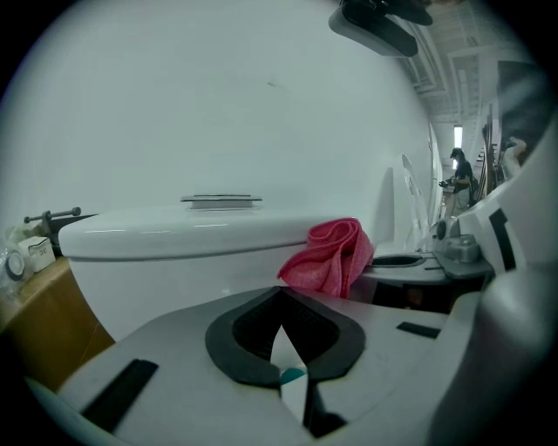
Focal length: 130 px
(1) So how far away from us is the spot at (235,165) in this picture in cm?
Solution: 27.2 cm
(2) Which one is less deep in the scene, the spot at (400,180) or the spot at (274,197)?
Solution: the spot at (274,197)
(3) Would the toilet tank located at (173,253) be more than 4 cm from the camera in this shot?
Solution: yep
(4) Say how far the spot at (235,165) is from the toilet tank located at (173,253). Answer in cm.
Solution: 24.4 cm
